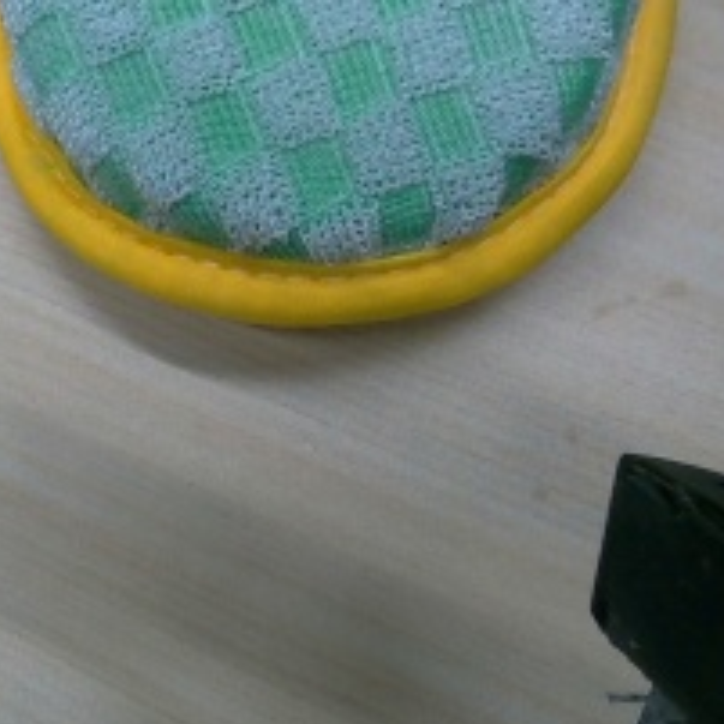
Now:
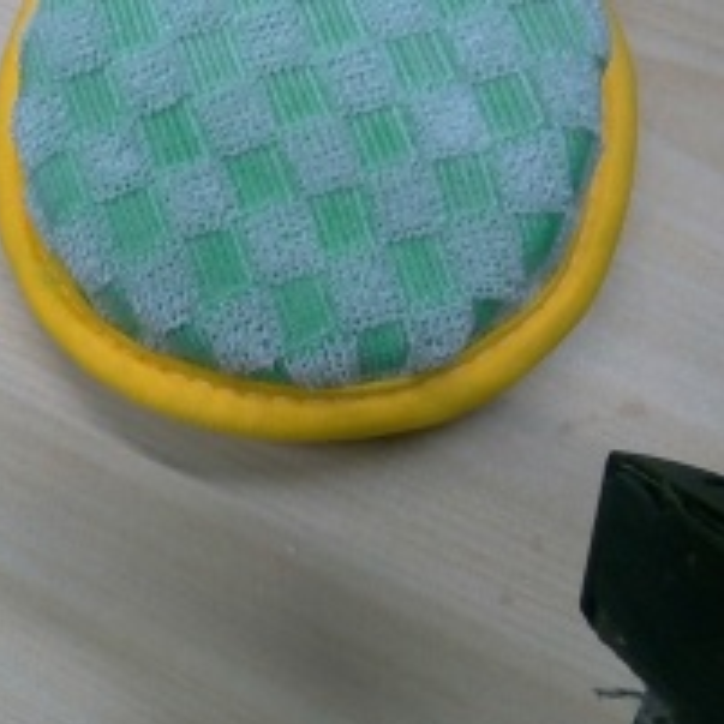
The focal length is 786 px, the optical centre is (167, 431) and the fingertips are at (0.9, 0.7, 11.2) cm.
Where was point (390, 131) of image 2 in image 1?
out of view
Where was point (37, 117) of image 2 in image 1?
out of view
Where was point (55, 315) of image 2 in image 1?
[50, 202]
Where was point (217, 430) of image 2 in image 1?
[227, 317]
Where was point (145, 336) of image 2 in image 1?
[147, 215]
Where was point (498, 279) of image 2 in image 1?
[533, 133]
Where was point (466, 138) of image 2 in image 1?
out of view
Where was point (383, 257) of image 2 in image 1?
[405, 114]
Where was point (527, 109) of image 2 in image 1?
out of view
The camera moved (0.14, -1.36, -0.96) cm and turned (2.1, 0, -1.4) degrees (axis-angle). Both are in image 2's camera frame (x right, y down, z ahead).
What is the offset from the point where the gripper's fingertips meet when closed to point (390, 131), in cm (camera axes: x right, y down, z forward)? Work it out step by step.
In image 1: out of view, so can't triangulate
Depth by eye ≈ 12.9 cm
Right of the camera = (x - centre x) · depth / focal length = (390 - 167) · 12.9 / 786 = 3.7 cm
Down from the camera = (y - centre y) · depth / focal length = (131 - 431) · 12.9 / 786 = -4.9 cm
Offset = (right, down, depth) - fingertips = (3.7, -4.9, 12.9) - (0.9, 0.7, 11.2) = (2.8, -5.6, 1.7) cm
Between the fingers? no
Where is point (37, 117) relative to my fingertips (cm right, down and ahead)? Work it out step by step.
In image 1: out of view, so can't triangulate
Depth by eye ≈ 13.6 cm
Right of the camera = (x - centre x) · depth / focal length = (37 - 167) · 13.6 / 786 = -2.2 cm
Down from the camera = (y - centre y) · depth / focal length = (117 - 431) · 13.6 / 786 = -5.4 cm
Offset = (right, down, depth) - fingertips = (-2.2, -5.4, 13.6) - (0.9, 0.7, 11.2) = (-3.1, -6.1, 2.4) cm
Between the fingers? no
